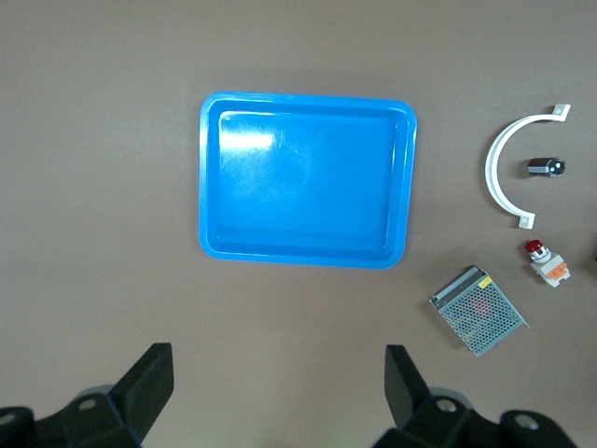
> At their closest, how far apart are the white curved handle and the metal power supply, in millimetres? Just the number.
91
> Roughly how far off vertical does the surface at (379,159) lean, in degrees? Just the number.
90
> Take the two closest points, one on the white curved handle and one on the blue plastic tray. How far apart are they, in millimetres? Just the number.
120
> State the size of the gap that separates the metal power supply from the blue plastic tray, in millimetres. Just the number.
92
